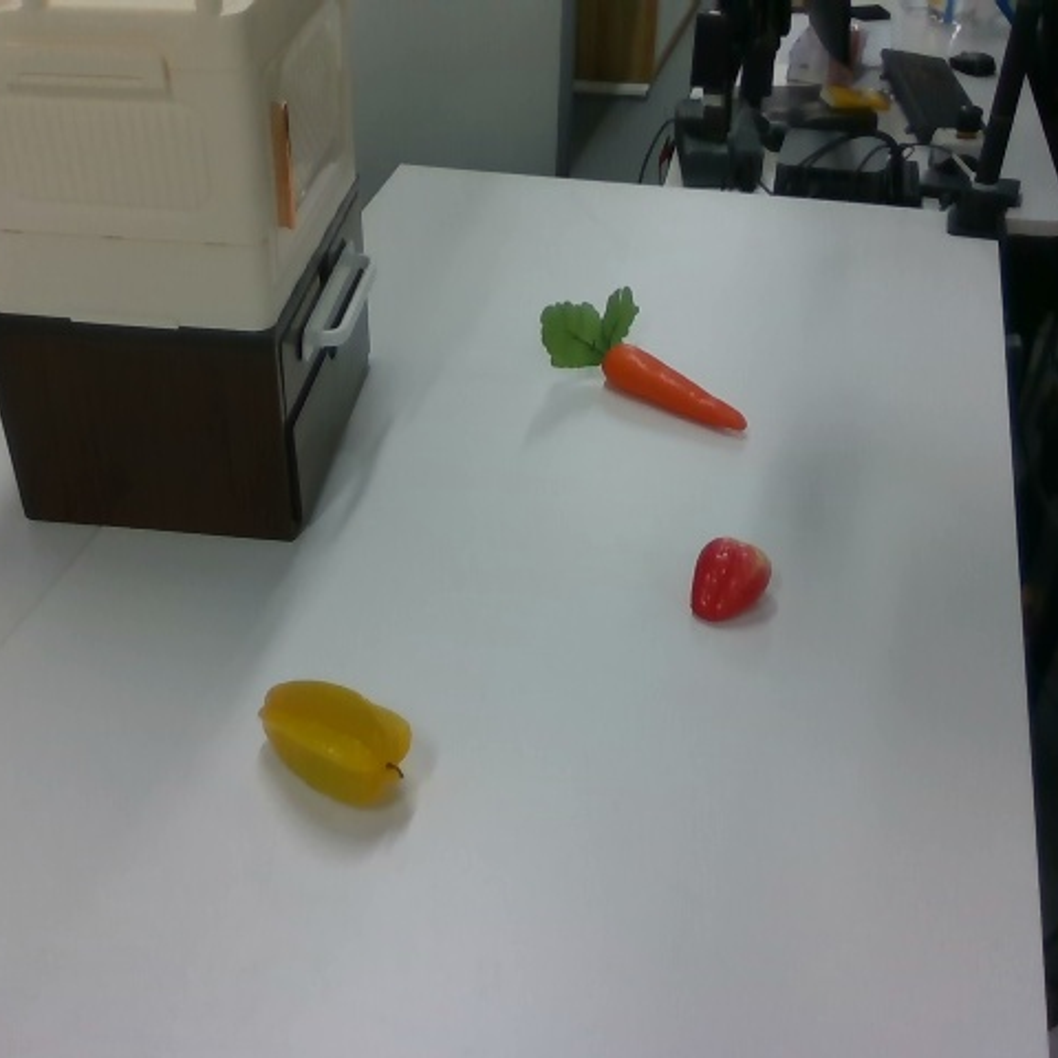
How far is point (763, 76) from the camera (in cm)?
118.9
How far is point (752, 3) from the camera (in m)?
1.10
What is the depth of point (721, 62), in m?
1.08
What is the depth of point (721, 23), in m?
1.07
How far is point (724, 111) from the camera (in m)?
1.13
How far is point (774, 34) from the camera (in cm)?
114.6
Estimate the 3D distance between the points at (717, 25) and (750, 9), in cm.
5.2
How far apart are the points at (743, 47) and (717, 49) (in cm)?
3.7
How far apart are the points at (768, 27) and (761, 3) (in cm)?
3.0
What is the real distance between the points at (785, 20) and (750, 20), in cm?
8.9
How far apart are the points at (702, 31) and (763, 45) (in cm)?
12.4
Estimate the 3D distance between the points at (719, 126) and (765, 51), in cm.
10.5
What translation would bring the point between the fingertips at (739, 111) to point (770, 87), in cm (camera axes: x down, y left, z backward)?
-2.7, -3.2, -1.7
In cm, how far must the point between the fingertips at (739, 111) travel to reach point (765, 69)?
4.9
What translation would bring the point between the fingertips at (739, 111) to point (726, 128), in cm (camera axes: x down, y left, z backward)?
2.7, 2.1, 3.8
